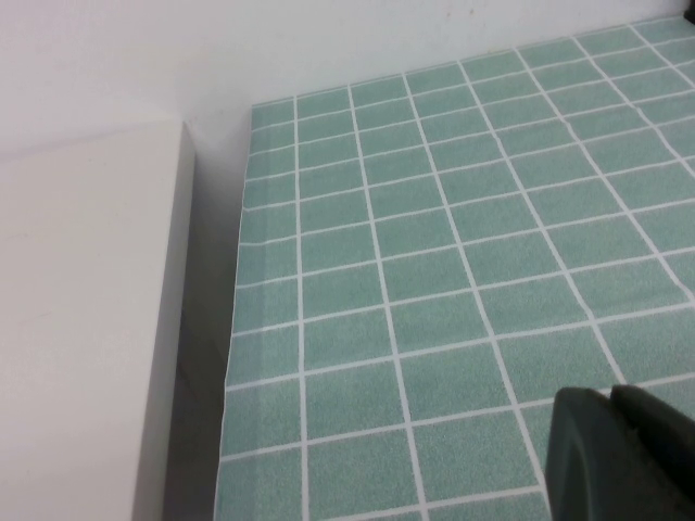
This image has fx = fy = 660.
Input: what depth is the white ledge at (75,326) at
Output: The camera sees the white ledge at (75,326) at a depth of 39.8 centimetres.
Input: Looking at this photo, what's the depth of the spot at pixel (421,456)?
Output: The image puts the spot at pixel (421,456) at a depth of 31.5 centimetres.
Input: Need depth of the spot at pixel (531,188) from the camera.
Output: The distance from the camera to the spot at pixel (531,188) is 45.7 centimetres.
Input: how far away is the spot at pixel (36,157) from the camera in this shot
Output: The distance between the lens and the spot at pixel (36,157) is 58.0 centimetres.
